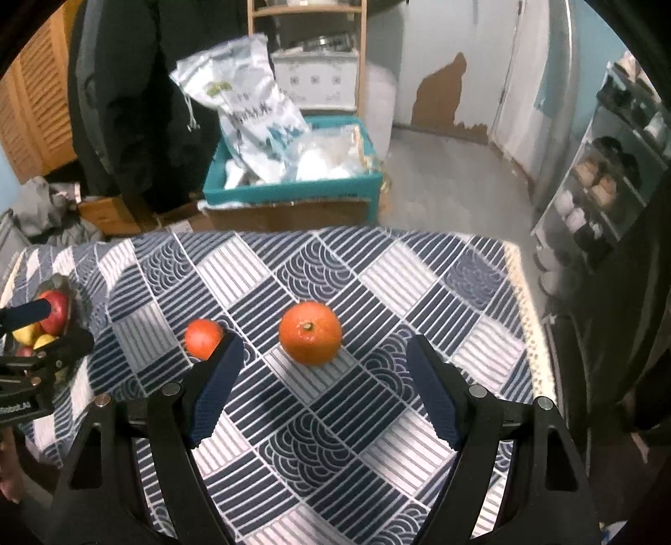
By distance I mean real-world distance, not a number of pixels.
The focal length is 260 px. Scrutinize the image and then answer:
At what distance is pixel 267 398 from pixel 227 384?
0.577ft

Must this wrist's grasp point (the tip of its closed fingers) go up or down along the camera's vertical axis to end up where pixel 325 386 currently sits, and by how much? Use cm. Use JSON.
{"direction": "down", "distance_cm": 8.3}

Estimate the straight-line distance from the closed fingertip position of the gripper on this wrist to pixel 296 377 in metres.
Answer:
0.149

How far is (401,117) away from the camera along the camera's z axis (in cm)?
132.6

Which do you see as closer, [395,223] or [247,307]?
[247,307]

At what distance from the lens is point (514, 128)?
3.534ft

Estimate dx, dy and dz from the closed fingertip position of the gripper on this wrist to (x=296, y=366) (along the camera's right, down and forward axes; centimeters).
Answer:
(-3.1, 6.5, 13.2)

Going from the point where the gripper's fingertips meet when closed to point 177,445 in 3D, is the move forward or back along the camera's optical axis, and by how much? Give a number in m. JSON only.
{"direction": "back", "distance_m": 0.080}

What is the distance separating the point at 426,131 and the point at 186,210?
4.715ft

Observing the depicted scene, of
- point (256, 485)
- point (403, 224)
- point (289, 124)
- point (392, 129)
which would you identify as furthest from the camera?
point (392, 129)

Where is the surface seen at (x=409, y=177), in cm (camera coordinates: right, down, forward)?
(38.7, -42.5, 108.3)

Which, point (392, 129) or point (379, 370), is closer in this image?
point (379, 370)

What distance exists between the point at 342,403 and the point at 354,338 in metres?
0.073

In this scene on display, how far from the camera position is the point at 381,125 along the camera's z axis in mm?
940

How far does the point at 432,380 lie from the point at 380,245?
9.91 inches

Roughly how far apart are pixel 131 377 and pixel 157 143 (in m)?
0.561

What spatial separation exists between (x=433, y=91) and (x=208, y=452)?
1725 mm

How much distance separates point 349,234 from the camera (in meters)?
0.329

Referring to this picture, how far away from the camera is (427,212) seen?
37.39 inches

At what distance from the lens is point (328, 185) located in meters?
0.455

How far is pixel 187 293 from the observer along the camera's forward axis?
0.301 meters

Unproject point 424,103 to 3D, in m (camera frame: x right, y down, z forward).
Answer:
(0.590, -0.996, 1.218)

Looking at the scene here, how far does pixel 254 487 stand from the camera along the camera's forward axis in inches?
6.98

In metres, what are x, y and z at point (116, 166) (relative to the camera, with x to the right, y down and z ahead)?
(-0.503, -0.254, 0.435)

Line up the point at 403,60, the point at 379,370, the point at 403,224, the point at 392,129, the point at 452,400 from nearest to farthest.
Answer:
the point at 452,400 < the point at 379,370 < the point at 403,224 < the point at 403,60 < the point at 392,129

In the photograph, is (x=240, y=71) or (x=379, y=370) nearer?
(x=379, y=370)

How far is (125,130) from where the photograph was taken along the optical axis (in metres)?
0.386
